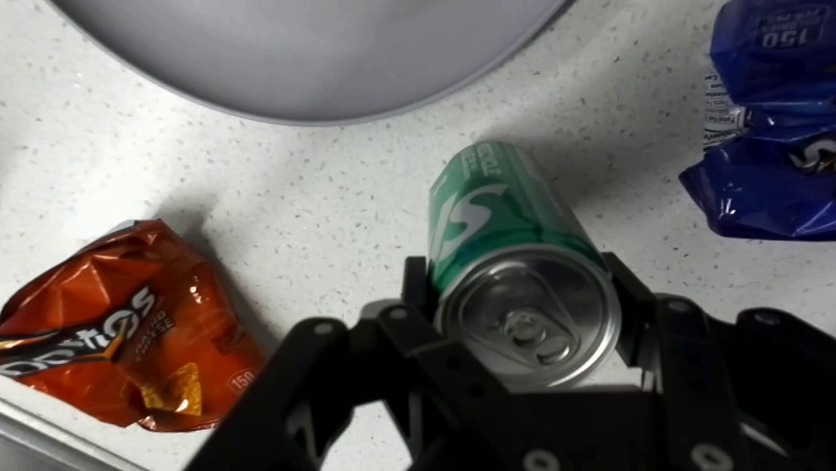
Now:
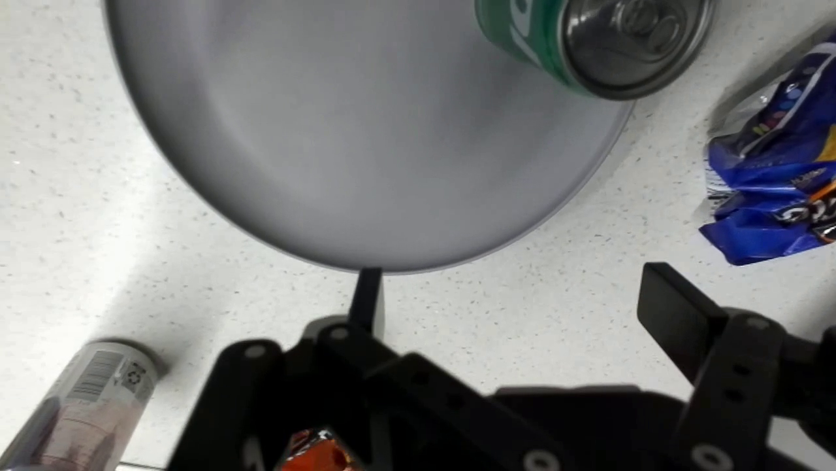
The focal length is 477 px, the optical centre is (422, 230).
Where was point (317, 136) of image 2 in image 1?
out of view
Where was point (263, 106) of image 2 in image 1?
out of view
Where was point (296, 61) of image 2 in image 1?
out of view
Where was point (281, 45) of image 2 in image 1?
out of view
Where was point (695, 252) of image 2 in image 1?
[671, 231]
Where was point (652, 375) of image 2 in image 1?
hidden
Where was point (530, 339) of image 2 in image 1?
hidden
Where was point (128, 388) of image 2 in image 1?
out of view
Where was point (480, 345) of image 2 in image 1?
[362, 295]
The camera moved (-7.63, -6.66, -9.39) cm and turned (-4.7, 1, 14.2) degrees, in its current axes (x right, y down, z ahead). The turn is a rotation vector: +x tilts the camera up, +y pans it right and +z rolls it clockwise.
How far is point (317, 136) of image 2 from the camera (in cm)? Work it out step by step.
In image 1: out of view, so can't triangulate
Depth ≈ 26.7 cm
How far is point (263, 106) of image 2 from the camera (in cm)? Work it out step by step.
In image 1: out of view, so can't triangulate
Depth ≈ 25.6 cm
